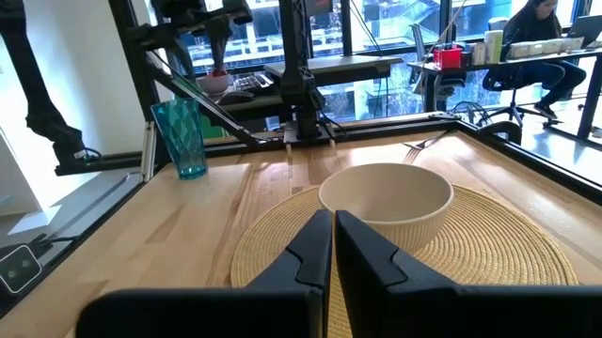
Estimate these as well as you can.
With respect to the fingers, the pale bowl at (386, 203) is located on the right.
The pale bowl at (386, 203) lies ahead of the gripper tips, along the gripper axis, by 26 cm.
